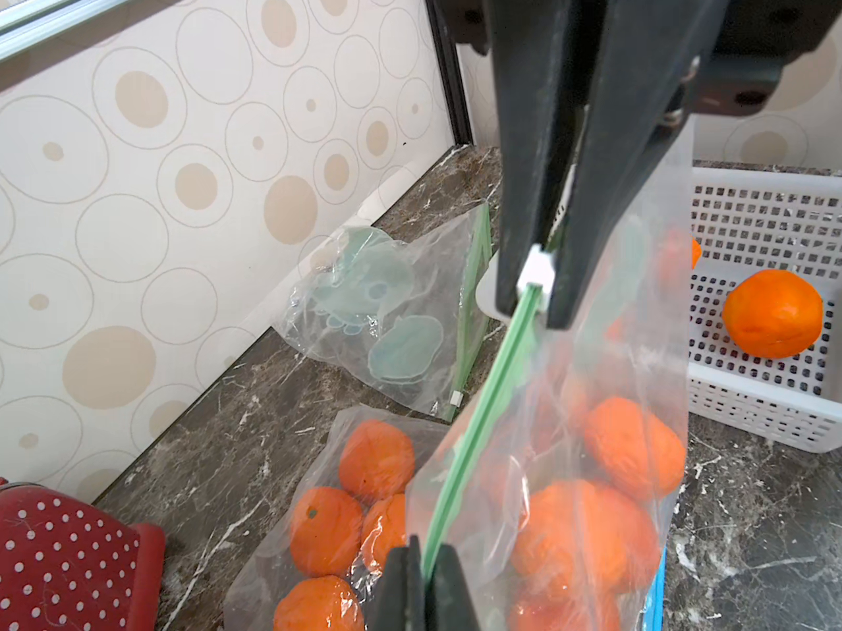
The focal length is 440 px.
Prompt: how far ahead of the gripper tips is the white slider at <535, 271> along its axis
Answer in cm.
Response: around 4.2 cm

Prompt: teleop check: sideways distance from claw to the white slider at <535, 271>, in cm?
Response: right: 2.9 cm

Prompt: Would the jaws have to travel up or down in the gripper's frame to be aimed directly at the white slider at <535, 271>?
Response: up

